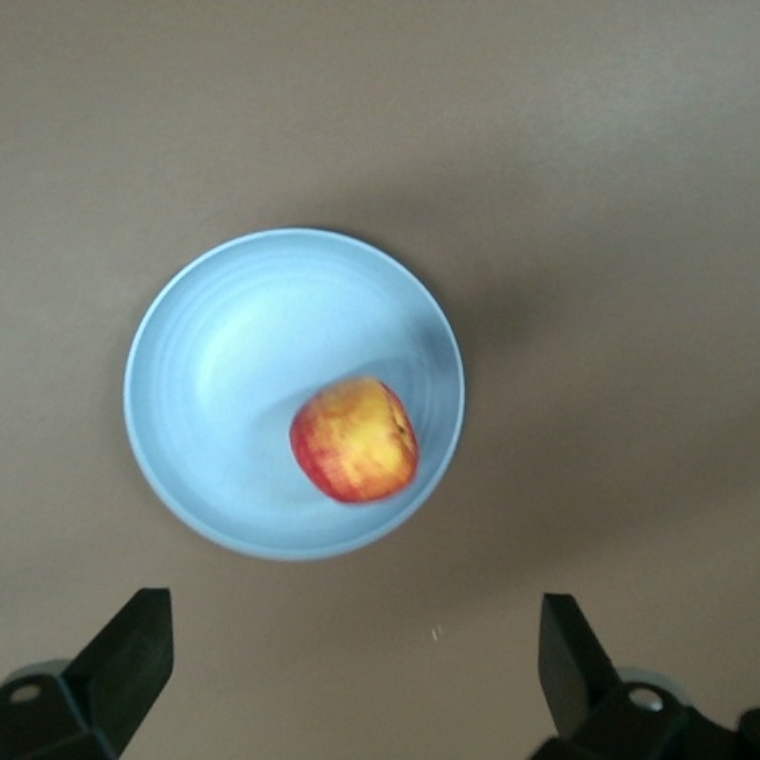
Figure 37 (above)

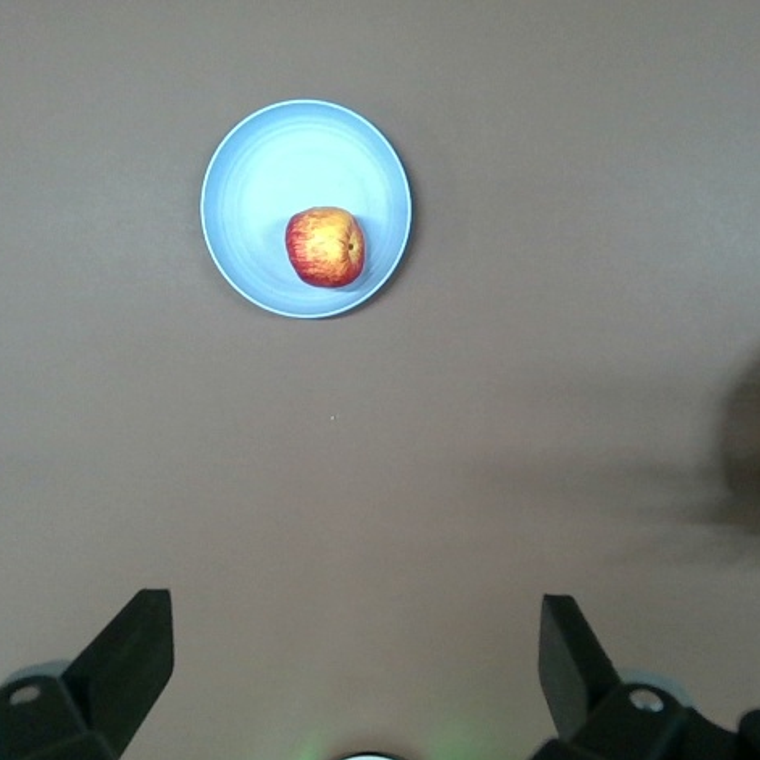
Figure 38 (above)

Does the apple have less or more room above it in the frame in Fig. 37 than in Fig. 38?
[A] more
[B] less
A
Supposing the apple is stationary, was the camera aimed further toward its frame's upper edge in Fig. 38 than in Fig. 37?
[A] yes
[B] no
B
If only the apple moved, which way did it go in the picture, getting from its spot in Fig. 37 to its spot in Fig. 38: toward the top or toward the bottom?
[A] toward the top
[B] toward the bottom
A
